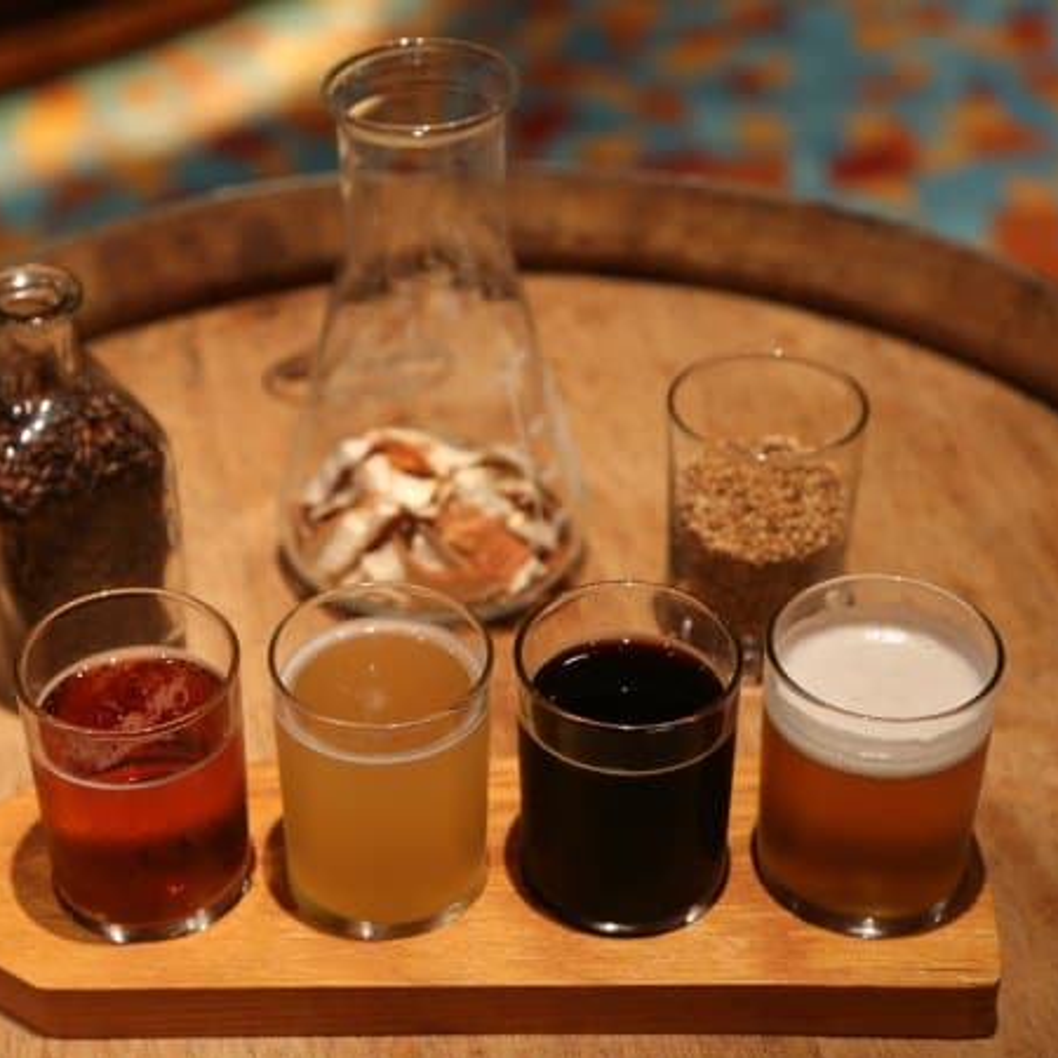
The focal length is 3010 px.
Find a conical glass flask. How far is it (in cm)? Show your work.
Pixel: (429, 353)
Edge pixels: (414, 38), (438, 588)
Size in pixels = √((438 - 414)² + (588 - 38)²) = 551 px
Actual size ≈ 17.7 cm
Distance = focal length · actual size / size in pixels = 3010 · 17.7 / 551 = 96.7 cm
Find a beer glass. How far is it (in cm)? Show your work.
Pixel: (873, 755)
Edge pixels: (859, 934), (887, 577)
Size in pixels = √((887 - 859)² + (934 - 577)²) = 358 px
Actual size ≈ 9.8 cm
Distance = focal length · actual size / size in pixels = 3010 · 9.8 / 358 = 82.4 cm
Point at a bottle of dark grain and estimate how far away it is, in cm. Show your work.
Pixel: (45, 471)
Edge pixels: (8, 697), (41, 264)
Size in pixels = √((41 - 8)² + (697 - 264)²) = 434 px
Actual size ≈ 13.3 cm
Distance = focal length · actual size / size in pixels = 3010 · 13.3 / 434 = 92.2 cm
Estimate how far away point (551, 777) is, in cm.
81.3
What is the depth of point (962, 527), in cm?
98.4
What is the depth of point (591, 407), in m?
1.056
